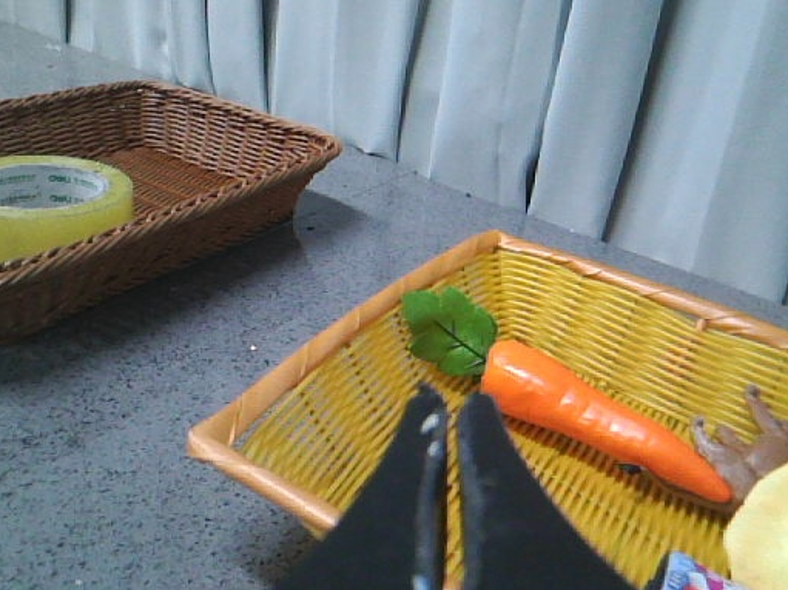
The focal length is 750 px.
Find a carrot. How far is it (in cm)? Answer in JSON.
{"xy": [534, 388], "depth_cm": 40.7}
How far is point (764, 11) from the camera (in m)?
0.576
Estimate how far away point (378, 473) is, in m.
0.088
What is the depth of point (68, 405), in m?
0.395
